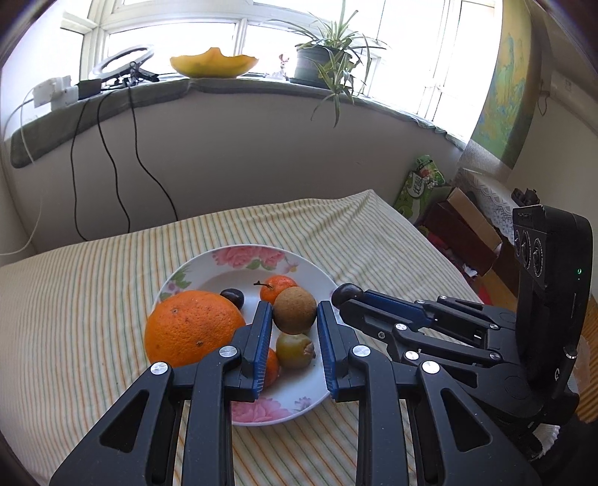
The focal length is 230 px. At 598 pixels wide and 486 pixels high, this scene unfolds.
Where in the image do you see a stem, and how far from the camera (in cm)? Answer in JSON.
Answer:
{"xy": [263, 284], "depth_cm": 20.0}

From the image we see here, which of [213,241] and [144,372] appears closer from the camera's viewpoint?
[144,372]

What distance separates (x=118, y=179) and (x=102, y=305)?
263 millimetres

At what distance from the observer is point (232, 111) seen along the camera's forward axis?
363mm

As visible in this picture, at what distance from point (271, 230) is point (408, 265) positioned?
0.207 metres

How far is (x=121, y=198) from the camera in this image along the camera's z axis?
343 millimetres

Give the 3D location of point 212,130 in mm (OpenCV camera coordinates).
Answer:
(-155, -221, 371)

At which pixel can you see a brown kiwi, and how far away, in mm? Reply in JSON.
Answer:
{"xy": [294, 309], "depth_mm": 114}

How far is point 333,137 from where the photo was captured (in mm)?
504

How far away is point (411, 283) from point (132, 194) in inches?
19.94

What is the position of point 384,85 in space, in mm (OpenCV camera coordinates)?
(615, -1108, 1190)

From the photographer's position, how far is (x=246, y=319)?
208mm

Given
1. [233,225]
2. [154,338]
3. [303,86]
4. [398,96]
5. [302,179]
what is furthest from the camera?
[398,96]

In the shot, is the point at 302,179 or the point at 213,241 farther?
the point at 302,179

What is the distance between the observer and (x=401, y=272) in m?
0.300

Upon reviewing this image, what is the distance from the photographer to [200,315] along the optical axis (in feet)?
0.406

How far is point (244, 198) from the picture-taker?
0.512 metres

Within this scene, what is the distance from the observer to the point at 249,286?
230 mm

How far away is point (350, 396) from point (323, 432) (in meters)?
0.122
